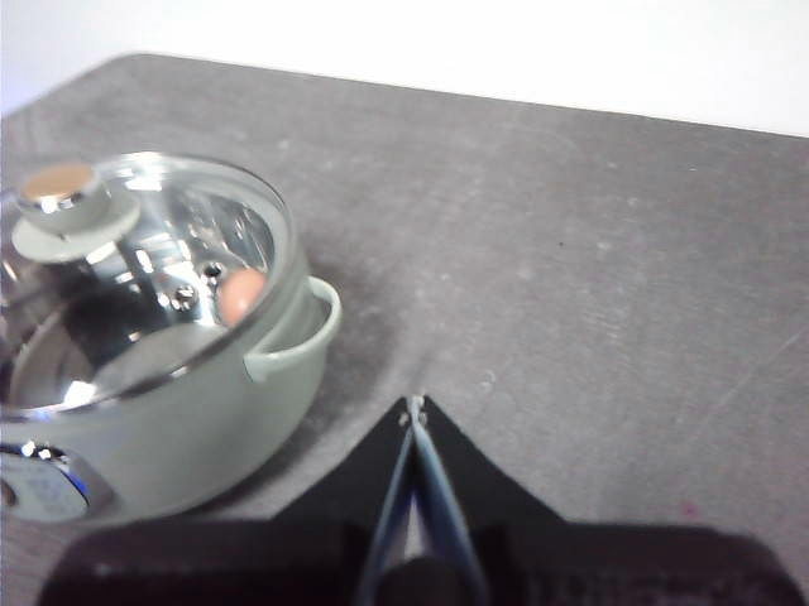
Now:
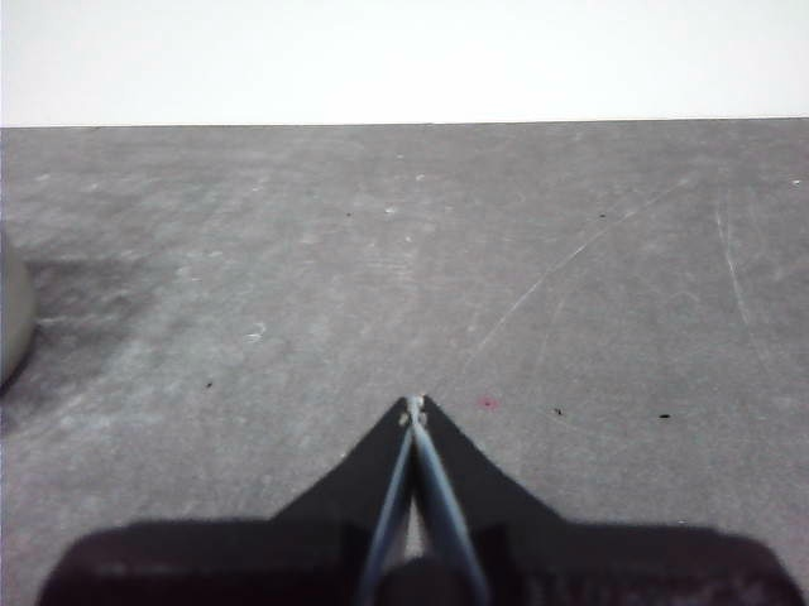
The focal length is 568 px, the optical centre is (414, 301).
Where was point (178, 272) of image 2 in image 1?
[417, 294]
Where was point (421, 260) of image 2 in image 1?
[633, 322]
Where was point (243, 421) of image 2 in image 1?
hidden
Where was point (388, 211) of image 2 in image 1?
[600, 246]
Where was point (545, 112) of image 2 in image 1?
[775, 122]
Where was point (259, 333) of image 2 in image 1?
[491, 383]
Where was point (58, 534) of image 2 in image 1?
hidden
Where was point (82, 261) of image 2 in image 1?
[337, 265]
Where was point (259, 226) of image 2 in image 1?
[480, 247]
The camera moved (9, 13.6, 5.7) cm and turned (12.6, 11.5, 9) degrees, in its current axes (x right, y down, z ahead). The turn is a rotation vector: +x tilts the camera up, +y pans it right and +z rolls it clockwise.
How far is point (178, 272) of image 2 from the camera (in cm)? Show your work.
In image 1: (417, 294)
Lens distortion: small
Corrected for the turn = (417, 294) rotated by (-12.6, -11.5, -9) degrees = (309, 431)
Shift in y = 431 - 272 = 159 px
Pixels from centre = 431 - 301 = 130 px
Depth = (focal length * move down - pixels from centre * move ahead) / shift = (568 * 13.6 - 130 * 5.7) / 159 = (7724.8 - 741) / 159 = 6983.8 / 159 = 43.9 cm
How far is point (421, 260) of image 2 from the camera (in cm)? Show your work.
In image 1: (633, 322)
Lens distortion: small
Corrected for the turn = (633, 322) rotated by (-12.6, -11.5, -9) degrees = (524, 420)
Shift in y = 420 - 260 = 160 px
Pixels from centre = 420 - 301 = 119 px
Depth = (focal length * move down - pixels from centre * move ahead) / shift = (568 * 13.6 - 119 * 5.7) / 160 = (7724.8 - 678.3) / 160 = 7046.5 / 160 = 44.0 cm
